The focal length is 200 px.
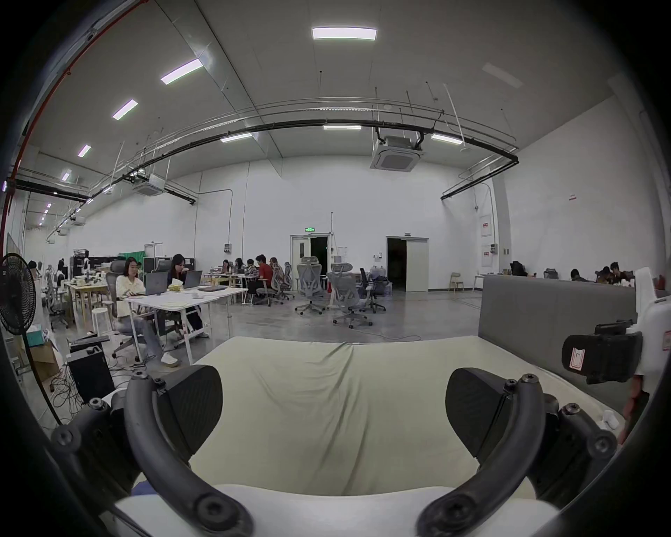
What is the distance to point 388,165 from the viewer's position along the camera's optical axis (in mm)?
3982

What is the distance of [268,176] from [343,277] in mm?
5973

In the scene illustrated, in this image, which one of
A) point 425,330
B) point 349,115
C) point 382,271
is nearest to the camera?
point 425,330

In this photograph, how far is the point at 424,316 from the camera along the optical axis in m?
3.846

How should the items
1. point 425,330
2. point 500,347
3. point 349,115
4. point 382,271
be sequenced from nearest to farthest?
1. point 500,347
2. point 425,330
3. point 349,115
4. point 382,271

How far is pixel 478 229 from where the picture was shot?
6.658 metres

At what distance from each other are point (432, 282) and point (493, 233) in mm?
3103

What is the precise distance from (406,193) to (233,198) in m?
6.722

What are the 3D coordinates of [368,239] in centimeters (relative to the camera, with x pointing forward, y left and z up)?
(699.0, -115.5, 108.0)

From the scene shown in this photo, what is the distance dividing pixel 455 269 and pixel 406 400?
761.2 centimetres

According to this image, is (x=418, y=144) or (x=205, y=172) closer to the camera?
(x=418, y=144)

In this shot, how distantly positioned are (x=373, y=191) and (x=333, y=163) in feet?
6.182

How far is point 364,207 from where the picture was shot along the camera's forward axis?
6917 millimetres

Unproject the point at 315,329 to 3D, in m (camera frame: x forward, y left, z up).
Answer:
(3.148, 0.339, -0.986)

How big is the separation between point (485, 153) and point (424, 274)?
509.9 centimetres

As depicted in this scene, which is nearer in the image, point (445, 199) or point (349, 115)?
point (349, 115)

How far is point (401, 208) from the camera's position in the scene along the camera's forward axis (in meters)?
6.879

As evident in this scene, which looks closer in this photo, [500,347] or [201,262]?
[500,347]

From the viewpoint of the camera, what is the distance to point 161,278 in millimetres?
1590

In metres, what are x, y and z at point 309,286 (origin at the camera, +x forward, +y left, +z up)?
(4.024, 0.530, -0.346)

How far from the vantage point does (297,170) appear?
6.864 meters

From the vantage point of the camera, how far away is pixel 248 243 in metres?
7.051

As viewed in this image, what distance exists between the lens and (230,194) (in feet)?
22.763
